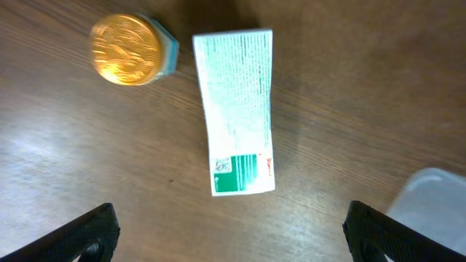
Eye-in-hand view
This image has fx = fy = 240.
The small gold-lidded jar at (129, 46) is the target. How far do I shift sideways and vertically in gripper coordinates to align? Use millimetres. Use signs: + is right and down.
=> (-57, -57)
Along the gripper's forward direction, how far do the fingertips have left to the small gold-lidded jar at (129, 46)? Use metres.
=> 0.068
